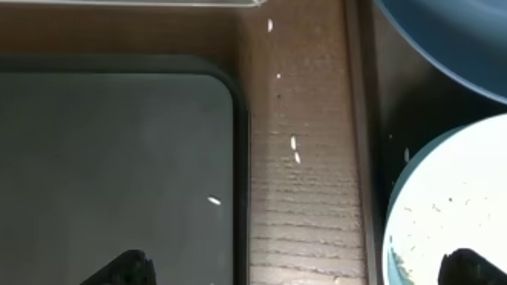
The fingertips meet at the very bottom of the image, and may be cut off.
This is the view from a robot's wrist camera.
Quick one: fingertip distance to the black tray at 0,169, in centimetres?
20.3 cm
